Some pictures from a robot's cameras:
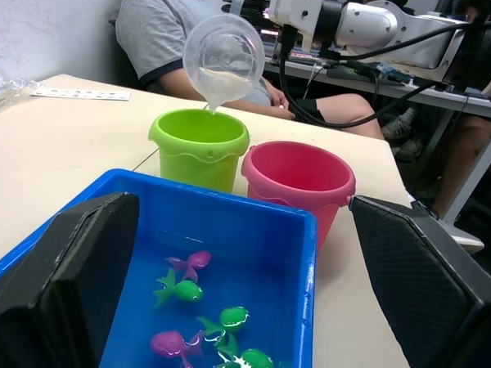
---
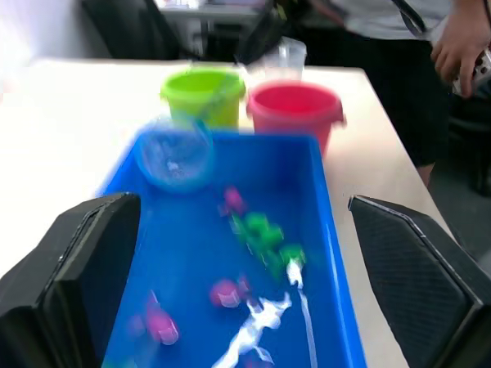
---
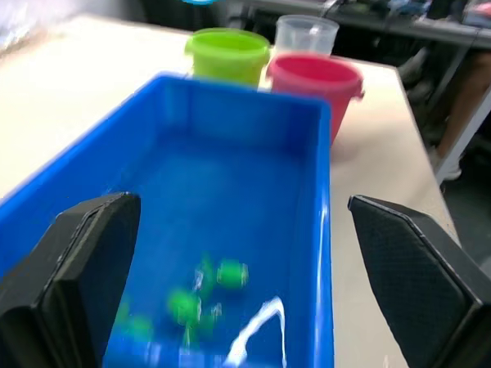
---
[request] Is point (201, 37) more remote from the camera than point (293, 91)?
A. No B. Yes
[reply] B.
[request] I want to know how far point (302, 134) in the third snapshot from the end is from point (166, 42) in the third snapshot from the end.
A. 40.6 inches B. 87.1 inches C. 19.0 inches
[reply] C.
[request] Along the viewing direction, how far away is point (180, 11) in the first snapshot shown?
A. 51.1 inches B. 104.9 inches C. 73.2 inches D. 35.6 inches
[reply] D.
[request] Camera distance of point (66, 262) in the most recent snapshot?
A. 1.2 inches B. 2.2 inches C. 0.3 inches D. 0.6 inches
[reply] B.
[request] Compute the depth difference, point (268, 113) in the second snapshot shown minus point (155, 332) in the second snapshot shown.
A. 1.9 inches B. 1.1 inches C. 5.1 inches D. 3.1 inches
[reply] C.
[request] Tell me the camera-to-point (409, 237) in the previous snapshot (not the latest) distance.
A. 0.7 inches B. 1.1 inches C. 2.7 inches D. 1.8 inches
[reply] C.
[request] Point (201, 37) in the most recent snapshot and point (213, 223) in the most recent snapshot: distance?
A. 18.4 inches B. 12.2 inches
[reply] B.
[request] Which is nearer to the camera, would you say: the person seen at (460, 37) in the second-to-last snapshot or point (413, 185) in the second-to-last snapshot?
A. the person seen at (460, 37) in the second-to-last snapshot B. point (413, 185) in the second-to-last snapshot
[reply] B.
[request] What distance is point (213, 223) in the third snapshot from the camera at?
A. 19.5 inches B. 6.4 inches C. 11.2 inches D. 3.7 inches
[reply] C.
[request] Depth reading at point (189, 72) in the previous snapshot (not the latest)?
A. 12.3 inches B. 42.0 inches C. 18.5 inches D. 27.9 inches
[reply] C.
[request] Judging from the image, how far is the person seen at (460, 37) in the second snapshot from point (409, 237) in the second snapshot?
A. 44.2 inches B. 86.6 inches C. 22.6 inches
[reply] C.
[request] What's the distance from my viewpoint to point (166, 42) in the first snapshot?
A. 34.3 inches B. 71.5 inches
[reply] A.
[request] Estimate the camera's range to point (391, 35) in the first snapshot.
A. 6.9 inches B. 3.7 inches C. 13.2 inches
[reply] C.
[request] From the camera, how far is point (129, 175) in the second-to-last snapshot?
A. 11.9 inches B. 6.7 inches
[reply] A.
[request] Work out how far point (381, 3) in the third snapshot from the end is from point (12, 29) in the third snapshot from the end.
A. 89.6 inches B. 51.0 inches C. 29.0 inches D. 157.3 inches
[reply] C.
